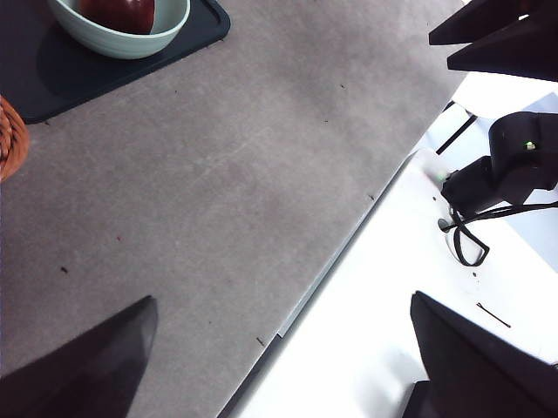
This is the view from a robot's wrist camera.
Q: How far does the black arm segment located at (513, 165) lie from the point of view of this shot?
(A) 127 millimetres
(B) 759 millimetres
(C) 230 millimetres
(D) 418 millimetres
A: (D) 418 millimetres
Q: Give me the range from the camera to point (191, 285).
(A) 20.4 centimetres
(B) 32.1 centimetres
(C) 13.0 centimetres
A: (B) 32.1 centimetres
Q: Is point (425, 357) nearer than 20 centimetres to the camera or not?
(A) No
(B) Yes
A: (B) Yes
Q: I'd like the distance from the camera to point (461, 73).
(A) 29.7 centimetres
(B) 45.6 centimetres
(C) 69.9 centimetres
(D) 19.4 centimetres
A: (C) 69.9 centimetres
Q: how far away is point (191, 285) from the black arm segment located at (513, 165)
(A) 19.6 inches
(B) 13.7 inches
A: (B) 13.7 inches
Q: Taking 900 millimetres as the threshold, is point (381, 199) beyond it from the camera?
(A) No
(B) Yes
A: (A) No
